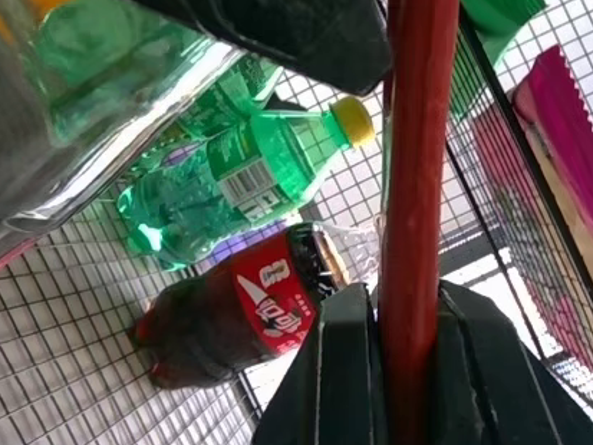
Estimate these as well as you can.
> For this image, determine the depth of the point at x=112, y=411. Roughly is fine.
26 centimeters.
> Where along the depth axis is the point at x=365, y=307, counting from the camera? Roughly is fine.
9 centimeters.
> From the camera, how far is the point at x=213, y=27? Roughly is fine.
7 centimeters.
